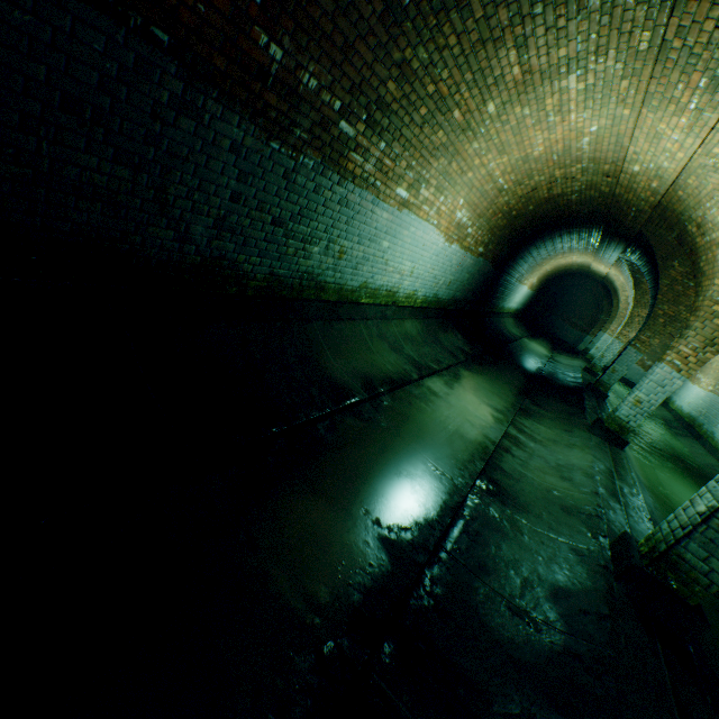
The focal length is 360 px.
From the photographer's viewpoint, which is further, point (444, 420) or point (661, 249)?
point (661, 249)

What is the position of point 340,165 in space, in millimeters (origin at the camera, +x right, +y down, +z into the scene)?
(-201, -2105, 3904)

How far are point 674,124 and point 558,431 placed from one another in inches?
202

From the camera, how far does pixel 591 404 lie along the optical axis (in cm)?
1003

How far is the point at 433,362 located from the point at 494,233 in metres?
4.26

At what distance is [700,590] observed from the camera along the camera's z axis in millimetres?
3031

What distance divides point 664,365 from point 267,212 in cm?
767

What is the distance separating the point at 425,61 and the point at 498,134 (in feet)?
7.47

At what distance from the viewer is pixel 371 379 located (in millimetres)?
5215

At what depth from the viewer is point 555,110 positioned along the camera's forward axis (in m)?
5.05

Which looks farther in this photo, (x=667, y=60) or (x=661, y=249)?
(x=661, y=249)

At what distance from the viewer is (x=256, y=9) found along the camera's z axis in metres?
2.41

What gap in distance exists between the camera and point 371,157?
4164 millimetres

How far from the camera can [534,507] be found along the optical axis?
426 centimetres

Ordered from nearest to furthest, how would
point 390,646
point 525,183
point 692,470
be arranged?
point 390,646, point 525,183, point 692,470

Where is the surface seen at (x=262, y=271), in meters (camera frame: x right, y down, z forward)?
(-1.09, -0.99, 4.02)

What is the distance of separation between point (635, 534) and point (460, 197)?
5.64 metres

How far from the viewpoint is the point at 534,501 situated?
172 inches

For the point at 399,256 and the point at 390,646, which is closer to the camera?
the point at 390,646

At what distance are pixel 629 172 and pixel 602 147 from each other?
779mm

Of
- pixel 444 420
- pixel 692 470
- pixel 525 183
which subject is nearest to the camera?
pixel 444 420

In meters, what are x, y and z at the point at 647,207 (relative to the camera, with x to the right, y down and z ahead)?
(5.91, -3.12, 7.38)

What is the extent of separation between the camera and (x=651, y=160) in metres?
5.57
